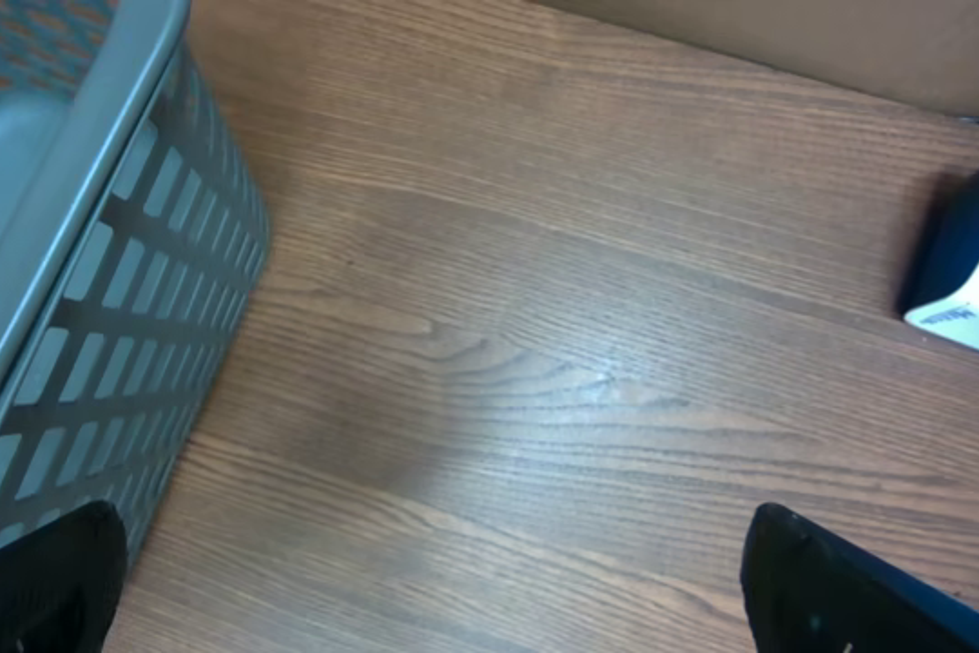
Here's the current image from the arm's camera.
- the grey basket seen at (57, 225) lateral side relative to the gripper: left
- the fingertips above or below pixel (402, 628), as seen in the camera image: above
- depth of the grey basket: 151 millimeters
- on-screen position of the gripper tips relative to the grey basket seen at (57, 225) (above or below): below
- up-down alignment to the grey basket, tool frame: up: 29 millimeters
